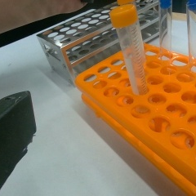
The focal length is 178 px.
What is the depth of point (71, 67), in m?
0.279
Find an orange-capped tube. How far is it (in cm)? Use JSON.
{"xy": [132, 53], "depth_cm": 15.5}
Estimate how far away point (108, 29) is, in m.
0.290
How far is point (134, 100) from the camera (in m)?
0.178
